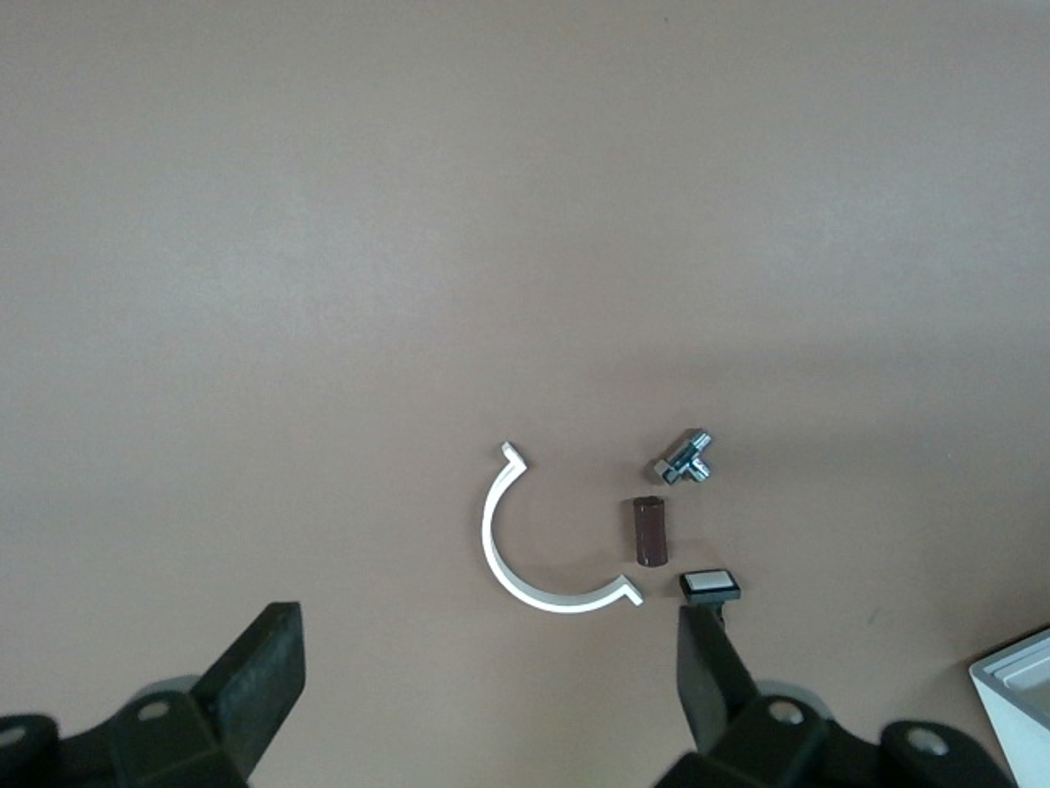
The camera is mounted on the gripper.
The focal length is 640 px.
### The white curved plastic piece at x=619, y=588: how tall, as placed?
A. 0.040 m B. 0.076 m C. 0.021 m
C

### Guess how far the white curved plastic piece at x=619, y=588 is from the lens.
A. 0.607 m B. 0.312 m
A

